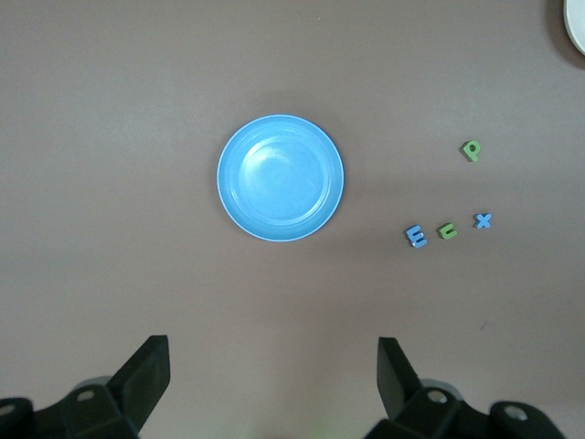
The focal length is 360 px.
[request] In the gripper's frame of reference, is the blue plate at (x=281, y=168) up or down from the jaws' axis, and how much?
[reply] Up 11.4 centimetres
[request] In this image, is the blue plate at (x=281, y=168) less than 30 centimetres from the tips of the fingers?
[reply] No
